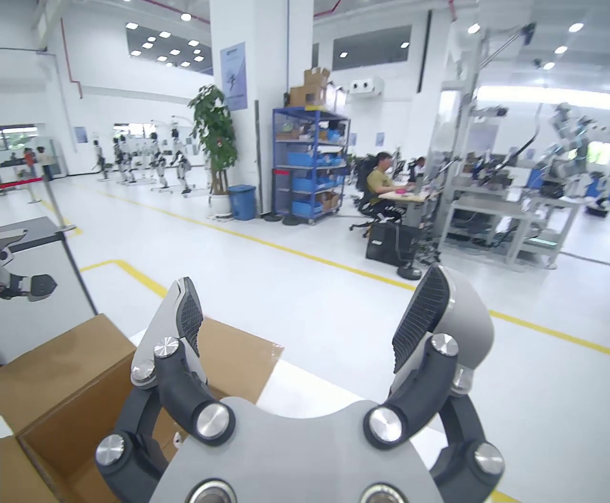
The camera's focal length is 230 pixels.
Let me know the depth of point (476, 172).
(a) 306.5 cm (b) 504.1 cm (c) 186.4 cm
a
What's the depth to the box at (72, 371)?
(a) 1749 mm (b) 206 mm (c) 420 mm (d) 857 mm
c
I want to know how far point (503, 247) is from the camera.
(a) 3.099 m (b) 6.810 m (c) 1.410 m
a
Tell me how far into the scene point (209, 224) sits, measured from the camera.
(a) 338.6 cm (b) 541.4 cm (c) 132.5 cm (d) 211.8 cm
a
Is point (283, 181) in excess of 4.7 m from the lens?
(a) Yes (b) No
b
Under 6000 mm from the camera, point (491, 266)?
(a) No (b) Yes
b
